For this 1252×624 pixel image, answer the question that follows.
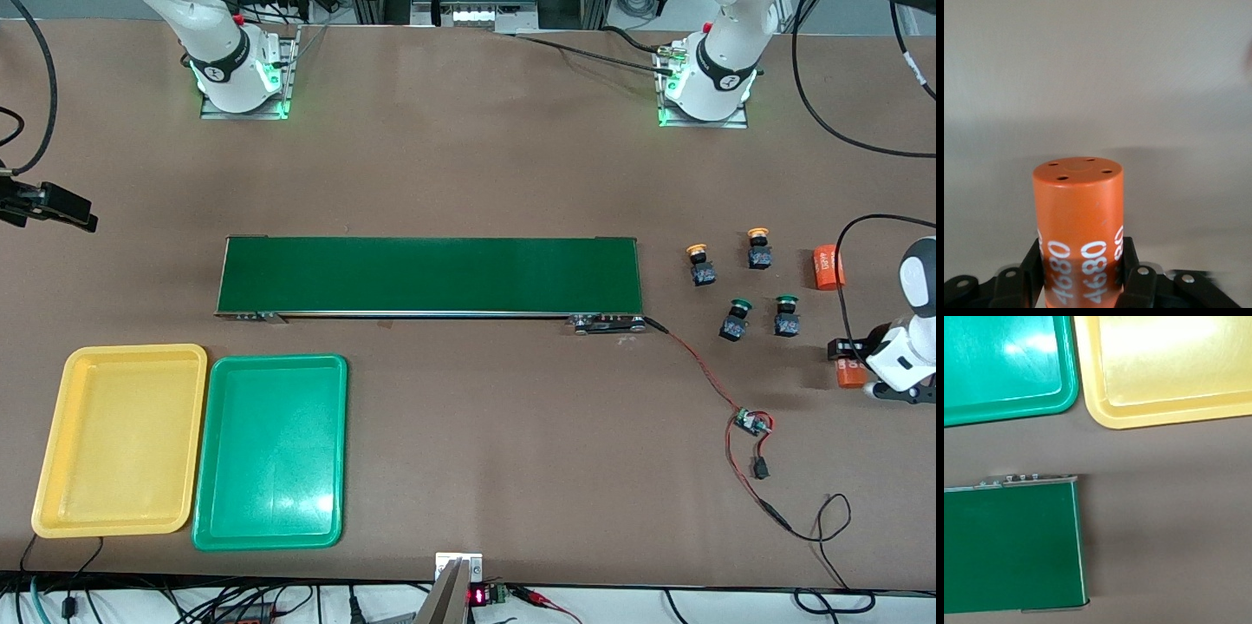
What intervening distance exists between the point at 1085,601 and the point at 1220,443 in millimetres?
252

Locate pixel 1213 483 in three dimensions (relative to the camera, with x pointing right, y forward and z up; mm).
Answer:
(146, 536, -17)

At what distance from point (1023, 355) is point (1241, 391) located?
261mm

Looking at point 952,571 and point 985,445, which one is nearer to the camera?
point 952,571

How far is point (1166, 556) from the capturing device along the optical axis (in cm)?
55.6

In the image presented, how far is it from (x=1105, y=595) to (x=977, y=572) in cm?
17.6

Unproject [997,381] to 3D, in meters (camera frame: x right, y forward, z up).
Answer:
(-0.119, 0.532, 0.105)

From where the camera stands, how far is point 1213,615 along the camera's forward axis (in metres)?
0.567

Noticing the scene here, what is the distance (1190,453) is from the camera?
0.531m

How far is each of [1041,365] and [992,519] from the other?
0.625ft

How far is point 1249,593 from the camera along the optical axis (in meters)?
0.558

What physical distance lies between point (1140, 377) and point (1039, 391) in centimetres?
12.1

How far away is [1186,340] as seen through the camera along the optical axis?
50.8 centimetres

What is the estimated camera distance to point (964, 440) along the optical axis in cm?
54.8

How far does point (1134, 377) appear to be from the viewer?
0.520 m

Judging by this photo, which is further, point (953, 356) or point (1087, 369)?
point (953, 356)

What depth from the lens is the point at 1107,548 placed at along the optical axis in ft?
1.836

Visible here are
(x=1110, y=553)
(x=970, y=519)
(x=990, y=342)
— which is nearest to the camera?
(x=970, y=519)

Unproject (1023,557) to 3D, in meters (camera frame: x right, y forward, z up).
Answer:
(-0.086, 0.495, -0.102)

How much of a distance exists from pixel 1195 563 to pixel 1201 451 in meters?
0.149

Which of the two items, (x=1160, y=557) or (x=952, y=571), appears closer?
(x=952, y=571)

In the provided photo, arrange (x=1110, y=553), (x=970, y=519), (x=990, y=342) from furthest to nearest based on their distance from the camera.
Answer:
(x=1110, y=553), (x=990, y=342), (x=970, y=519)

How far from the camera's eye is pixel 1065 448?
0.541 metres
